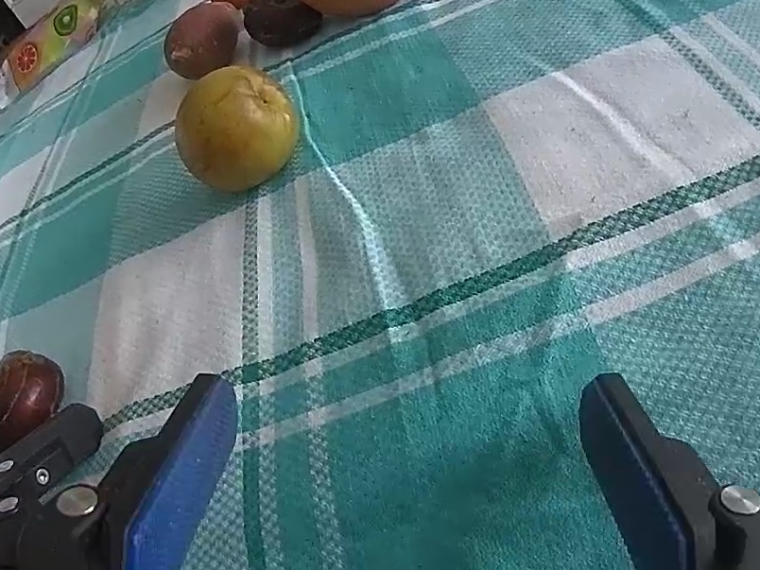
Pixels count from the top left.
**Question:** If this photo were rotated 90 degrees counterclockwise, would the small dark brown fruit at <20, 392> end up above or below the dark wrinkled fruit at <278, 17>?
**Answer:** Below.

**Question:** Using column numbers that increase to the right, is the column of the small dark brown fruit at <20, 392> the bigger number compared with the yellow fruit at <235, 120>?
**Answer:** No.

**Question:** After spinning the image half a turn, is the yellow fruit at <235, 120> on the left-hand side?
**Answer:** No.

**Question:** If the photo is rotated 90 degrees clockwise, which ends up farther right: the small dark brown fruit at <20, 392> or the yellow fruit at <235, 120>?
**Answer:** The yellow fruit.

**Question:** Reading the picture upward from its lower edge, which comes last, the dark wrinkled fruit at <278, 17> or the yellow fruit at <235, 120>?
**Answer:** The dark wrinkled fruit.

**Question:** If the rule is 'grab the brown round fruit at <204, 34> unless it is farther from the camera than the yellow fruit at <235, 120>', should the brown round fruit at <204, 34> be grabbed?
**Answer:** No.

